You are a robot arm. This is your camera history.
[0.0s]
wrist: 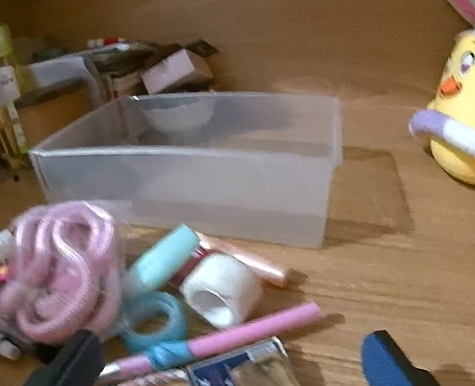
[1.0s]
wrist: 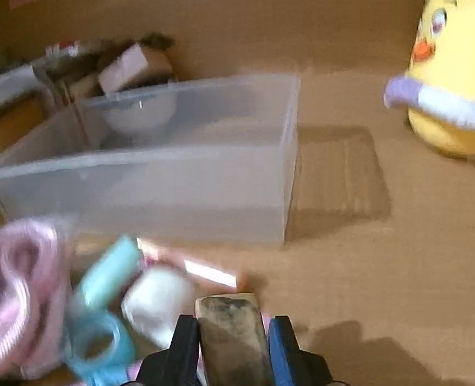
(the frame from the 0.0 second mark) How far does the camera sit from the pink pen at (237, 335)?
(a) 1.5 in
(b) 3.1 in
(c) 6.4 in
c
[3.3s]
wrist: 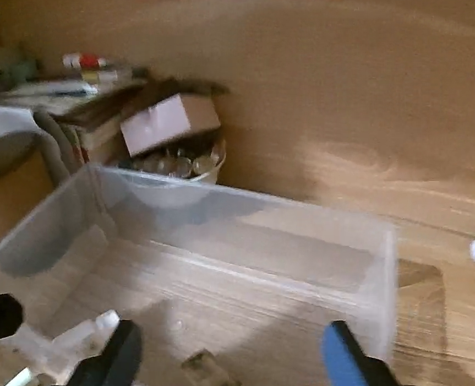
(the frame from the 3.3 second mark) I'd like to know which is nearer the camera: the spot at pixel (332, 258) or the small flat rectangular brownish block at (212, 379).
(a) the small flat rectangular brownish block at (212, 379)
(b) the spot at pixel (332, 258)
a
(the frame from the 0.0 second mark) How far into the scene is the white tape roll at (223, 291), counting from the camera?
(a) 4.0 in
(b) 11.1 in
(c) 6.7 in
c
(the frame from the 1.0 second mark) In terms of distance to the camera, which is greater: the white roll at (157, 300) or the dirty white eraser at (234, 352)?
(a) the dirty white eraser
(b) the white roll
b
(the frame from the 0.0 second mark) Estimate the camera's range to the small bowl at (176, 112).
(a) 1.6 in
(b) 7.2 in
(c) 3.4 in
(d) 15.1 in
d
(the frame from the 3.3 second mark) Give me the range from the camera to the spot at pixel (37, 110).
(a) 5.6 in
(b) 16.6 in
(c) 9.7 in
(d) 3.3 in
c
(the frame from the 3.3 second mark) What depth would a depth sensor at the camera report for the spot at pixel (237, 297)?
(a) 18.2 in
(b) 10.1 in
b
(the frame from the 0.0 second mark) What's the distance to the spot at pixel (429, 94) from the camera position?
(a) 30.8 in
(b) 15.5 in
b
